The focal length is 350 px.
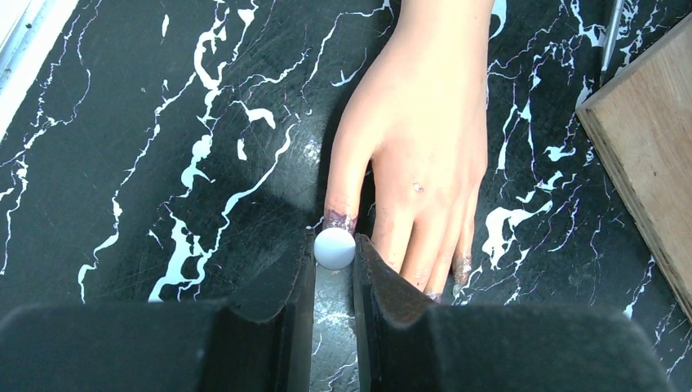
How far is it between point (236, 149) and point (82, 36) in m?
0.086

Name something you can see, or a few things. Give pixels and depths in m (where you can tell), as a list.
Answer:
- small white round cap [334, 247]: 0.131 m
- thumb nail [339, 220]

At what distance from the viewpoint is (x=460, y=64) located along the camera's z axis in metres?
0.162

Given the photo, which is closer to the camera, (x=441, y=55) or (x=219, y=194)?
(x=441, y=55)

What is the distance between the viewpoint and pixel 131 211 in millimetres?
176

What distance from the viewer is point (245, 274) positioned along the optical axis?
192mm

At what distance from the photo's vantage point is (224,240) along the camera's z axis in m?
0.187

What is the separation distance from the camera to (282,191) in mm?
191

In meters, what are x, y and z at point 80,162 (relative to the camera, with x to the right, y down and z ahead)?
(-0.126, -0.018, 0.169)

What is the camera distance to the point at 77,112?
0.166m

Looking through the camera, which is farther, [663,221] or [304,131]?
[663,221]

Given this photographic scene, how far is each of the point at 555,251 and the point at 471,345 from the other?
0.787ft

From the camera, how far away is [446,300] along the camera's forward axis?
0.219 m

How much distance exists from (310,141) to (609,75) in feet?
0.646

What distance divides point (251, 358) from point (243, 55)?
16.7 cm

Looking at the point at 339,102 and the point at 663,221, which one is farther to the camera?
the point at 663,221

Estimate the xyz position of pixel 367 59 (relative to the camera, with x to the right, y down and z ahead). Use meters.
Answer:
(0.015, -0.076, 0.191)

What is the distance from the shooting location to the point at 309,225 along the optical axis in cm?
19.6
